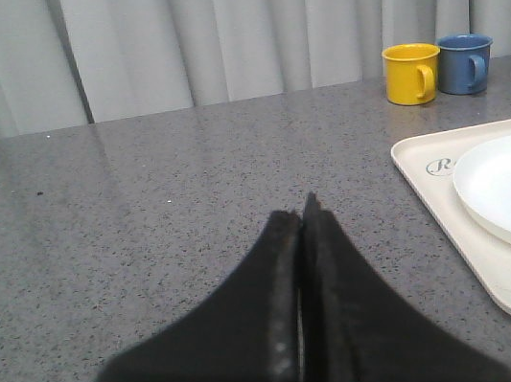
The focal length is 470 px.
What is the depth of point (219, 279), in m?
0.370
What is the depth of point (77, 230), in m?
0.462
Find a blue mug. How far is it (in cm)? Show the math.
Pixel: (466, 53)
Edges: (440, 64), (488, 63)
Size in pixels = √((488 − 440)² + (64 − 63)²) = 48 px
Physical size ≈ 6.2 cm
Distance from the camera = focal length × physical size ÷ size in pixels = 470 × 6.2 ÷ 48 = 60.7 cm
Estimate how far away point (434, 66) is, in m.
0.629
